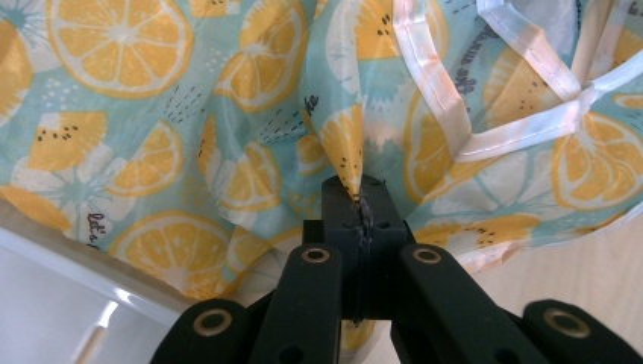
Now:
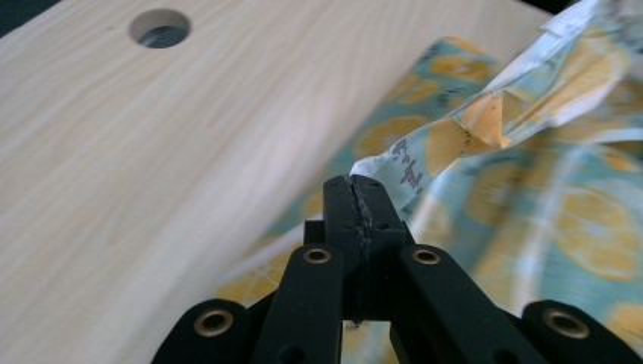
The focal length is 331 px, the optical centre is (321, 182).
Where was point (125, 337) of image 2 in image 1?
out of view
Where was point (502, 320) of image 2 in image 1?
on the gripper
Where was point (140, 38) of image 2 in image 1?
out of view
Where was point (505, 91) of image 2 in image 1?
out of view
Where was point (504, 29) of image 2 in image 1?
out of view
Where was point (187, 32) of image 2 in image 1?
out of view
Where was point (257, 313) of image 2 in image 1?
on the gripper
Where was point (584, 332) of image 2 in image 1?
on the gripper
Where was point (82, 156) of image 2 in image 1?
out of view
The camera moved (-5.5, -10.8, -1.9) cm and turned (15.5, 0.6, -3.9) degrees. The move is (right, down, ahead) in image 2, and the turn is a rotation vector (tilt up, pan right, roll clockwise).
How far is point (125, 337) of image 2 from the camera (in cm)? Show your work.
Match in image 1: out of view, so can't triangulate
Depth by eye ≈ 17.4 cm
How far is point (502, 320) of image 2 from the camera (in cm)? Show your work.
Match in image 1: it moves with the camera, so can't triangulate
Depth by eye ≈ 5.2 cm
